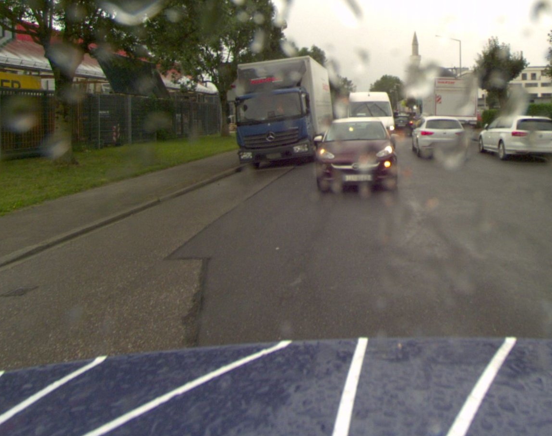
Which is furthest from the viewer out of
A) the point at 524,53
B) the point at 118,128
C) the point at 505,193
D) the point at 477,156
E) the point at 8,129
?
the point at 524,53

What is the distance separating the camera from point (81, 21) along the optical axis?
15.5 meters

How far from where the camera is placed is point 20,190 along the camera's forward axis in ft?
37.2

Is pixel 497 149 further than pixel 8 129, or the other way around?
pixel 8 129

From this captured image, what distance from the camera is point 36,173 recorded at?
542 inches

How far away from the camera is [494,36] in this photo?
29.7 metres

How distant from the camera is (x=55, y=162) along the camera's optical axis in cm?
1693

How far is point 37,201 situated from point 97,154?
9551 mm

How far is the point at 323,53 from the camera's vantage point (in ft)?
180

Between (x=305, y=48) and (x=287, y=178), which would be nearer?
(x=287, y=178)

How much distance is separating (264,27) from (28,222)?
63.5ft

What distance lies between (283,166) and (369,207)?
26.1 ft

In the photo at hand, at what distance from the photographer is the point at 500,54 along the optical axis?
29726 mm

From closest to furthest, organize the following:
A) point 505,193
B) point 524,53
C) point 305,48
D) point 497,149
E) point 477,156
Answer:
point 505,193, point 497,149, point 477,156, point 524,53, point 305,48

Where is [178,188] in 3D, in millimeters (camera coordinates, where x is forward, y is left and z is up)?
(11551, 2266, 782)

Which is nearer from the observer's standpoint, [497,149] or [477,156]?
[497,149]

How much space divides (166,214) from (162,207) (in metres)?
0.78

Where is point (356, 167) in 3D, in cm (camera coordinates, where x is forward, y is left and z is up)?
(851, -162, 96)

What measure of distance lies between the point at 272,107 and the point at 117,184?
5.25 metres

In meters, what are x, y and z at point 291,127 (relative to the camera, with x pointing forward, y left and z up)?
(13.31, -0.53, 2.74)

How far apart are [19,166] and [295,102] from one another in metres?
8.75

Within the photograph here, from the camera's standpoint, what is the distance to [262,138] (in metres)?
13.7

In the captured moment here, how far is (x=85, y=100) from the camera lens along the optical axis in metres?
19.8
